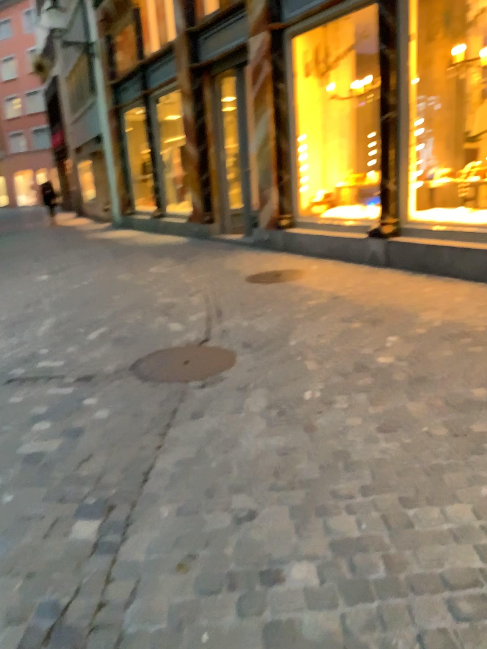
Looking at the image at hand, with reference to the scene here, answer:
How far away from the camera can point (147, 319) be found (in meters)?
4.80

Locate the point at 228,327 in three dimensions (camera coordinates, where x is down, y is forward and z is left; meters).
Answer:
(0.08, 4.47, 0.12)

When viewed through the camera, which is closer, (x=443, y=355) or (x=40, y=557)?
(x=40, y=557)

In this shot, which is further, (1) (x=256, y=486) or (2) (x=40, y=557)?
(1) (x=256, y=486)

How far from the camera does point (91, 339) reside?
14.1 ft

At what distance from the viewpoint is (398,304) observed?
458 centimetres

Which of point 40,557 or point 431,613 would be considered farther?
point 40,557

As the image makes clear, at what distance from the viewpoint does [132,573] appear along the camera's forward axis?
1784 mm

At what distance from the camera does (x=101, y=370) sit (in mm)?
3668

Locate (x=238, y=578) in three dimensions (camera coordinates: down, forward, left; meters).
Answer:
(0.83, 1.72, 0.01)

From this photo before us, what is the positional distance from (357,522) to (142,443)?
3.81ft

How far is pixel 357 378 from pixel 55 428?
171 cm

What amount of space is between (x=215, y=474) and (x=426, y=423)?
1027 mm

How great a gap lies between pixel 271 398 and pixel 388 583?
1487 millimetres

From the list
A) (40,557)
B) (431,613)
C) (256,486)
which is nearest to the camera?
(431,613)

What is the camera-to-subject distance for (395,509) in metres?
1.96

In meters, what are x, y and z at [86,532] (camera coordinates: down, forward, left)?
(0.80, 2.00, 0.58)

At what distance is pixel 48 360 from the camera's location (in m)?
3.90

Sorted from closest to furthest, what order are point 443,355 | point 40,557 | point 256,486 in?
point 40,557 < point 256,486 < point 443,355

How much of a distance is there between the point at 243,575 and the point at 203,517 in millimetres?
354

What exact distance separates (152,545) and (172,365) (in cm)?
186

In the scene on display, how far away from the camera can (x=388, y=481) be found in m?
2.14

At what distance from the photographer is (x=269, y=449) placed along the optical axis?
2.50m
